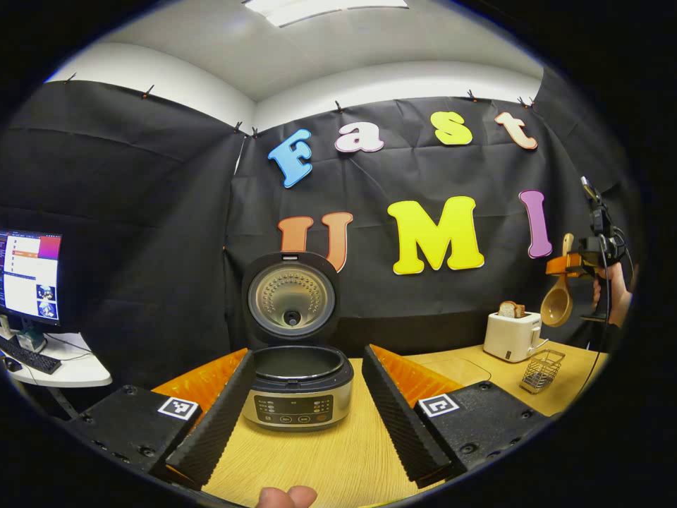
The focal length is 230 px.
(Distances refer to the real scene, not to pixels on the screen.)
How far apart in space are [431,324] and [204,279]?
3.046 feet

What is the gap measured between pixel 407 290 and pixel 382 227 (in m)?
0.269

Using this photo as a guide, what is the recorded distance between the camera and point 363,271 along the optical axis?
2.602 feet

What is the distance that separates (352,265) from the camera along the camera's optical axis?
2.654ft

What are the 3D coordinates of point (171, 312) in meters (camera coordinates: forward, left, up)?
(0.673, 0.650, -0.264)

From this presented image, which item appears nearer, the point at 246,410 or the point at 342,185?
the point at 246,410

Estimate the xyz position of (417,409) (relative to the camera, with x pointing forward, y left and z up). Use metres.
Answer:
(0.068, -0.036, -0.073)

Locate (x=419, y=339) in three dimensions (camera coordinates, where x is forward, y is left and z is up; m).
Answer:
(0.701, -0.293, -0.338)

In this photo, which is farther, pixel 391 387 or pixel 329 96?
pixel 329 96

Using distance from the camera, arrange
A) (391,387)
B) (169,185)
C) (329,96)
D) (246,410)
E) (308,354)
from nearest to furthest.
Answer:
1. (391,387)
2. (246,410)
3. (308,354)
4. (169,185)
5. (329,96)

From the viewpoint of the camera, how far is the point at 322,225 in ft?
2.908

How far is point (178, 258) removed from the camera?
29.28 inches

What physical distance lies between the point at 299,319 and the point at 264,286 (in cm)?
12.1

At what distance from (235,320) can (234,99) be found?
2.257 metres

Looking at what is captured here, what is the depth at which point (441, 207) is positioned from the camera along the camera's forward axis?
0.731 m

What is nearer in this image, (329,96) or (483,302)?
(483,302)

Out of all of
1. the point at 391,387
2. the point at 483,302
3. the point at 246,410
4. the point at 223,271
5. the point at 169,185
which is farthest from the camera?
the point at 223,271

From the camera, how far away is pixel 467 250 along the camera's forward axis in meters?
0.679

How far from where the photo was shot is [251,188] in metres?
1.032

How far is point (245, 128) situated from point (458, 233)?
136.8cm

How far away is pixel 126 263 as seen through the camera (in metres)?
0.536

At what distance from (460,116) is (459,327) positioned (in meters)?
1.020

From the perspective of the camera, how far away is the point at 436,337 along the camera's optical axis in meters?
0.687
